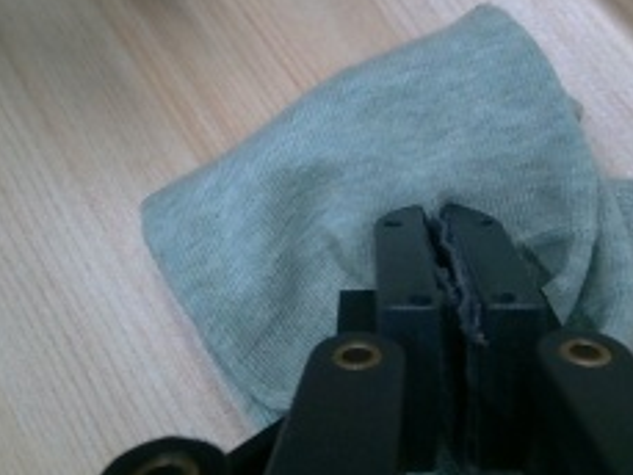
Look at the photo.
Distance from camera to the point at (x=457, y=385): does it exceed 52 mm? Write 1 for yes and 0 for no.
1
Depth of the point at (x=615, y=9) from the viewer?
Close to 122 mm.
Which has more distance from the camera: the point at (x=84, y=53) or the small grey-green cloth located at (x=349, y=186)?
My answer is the point at (x=84, y=53).
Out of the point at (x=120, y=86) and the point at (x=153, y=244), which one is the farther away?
The point at (x=120, y=86) is deeper.
